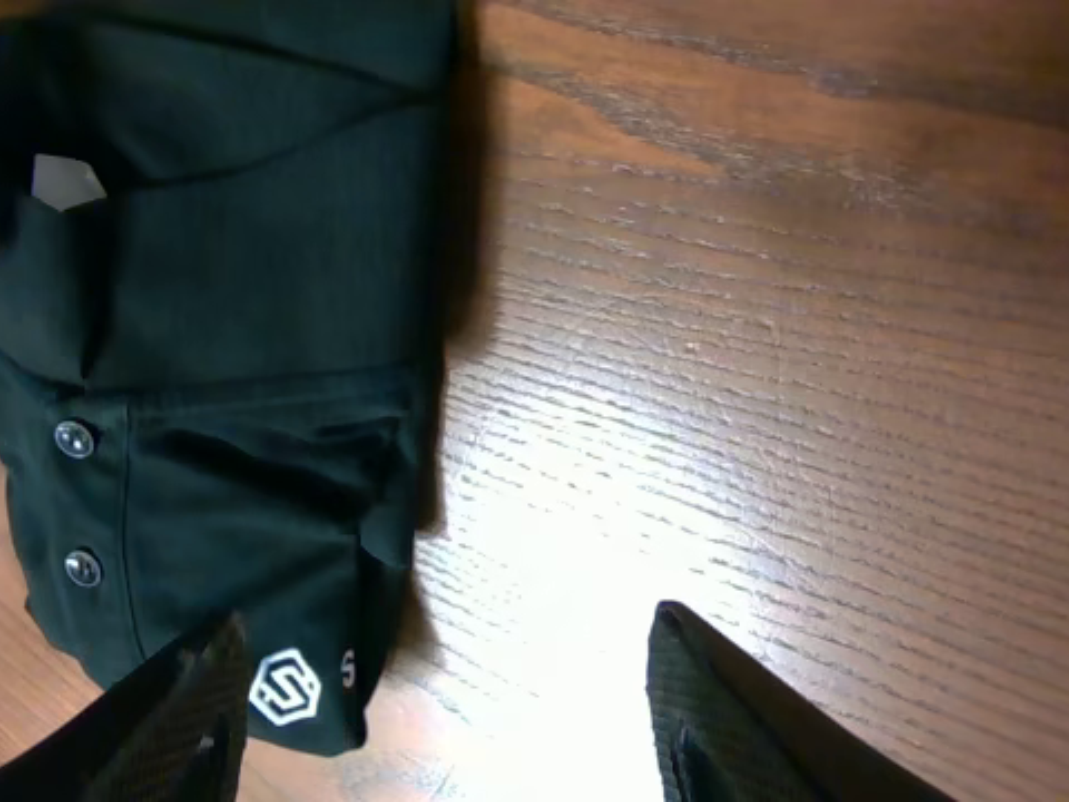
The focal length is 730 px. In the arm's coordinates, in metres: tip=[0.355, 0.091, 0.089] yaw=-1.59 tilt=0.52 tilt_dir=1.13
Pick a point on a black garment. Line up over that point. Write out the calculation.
Black garment: at (199, 313)
Where the gripper would land: (633, 459)
Offset right in the image ≈ -0.106 m
Offset up in the image ≈ 0.035 m
Image right, in the arm's axes = (cos(yaw), sin(yaw)) = (cos(-1.59), sin(-1.59)) = (-0.019, -1.000)
Image up, in the arm's axes = (-sin(yaw), cos(yaw)) = (1.000, -0.019)
Move = offset right * image right + offset up * image up = -0.106 * (-0.019, -1.000) + 0.035 * (1.000, -0.019) = (0.037, 0.105) m
Target = tip + move = (0.355, 0.091) + (0.037, 0.105) = (0.392, 0.196) m
Length of the move = sqrt(0.037^2 + 0.105^2) = 0.111 m
Lined up before moving (within 0.02 m)? 0.111 >= 0.02, so no
